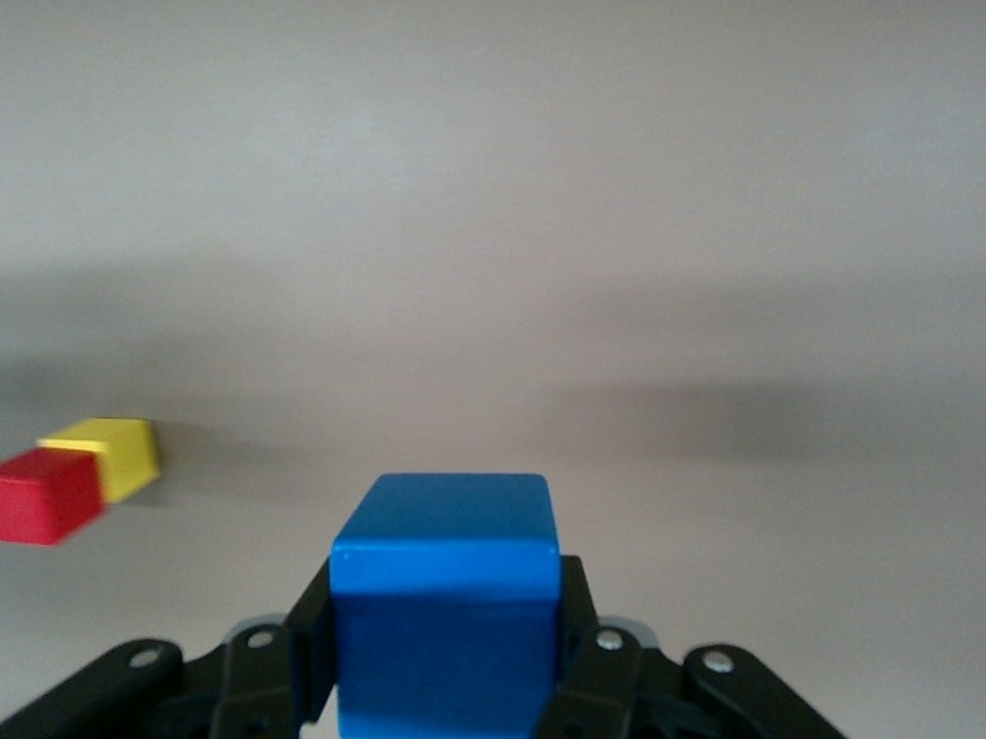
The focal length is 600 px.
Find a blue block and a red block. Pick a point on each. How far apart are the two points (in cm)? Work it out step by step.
Blue block: at (447, 561), depth: about 12.9 cm
Red block: at (50, 485), depth: about 39.0 cm
Difference in the image plane: about 28.6 cm
Depth difference = 39.0 - 12.9 = 26.1 cm
Distance = sqrt(difference in the image plane^2 + depth difference^2) = sqrt(28.6^2 + 26.1^2) = 38.7 cm
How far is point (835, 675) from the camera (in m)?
0.462
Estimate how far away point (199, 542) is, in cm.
49.4
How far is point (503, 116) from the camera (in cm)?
38.1
